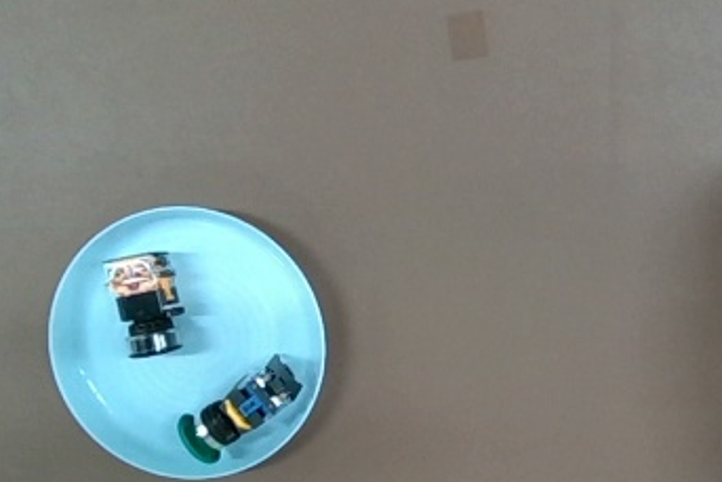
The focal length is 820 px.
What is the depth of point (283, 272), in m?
0.55
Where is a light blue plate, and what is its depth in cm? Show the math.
Position in the image: (251, 304)
Edges: (49, 343), (325, 343)
Size in the image = 325 − 49 = 276 px
Physical size ≈ 18.6 cm
Distance from the camera = focal length × physical size ÷ size in the image = 820 × 18.6 ÷ 276 = 55.3 cm
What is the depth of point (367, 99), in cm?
53.7
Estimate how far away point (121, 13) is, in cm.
53.2
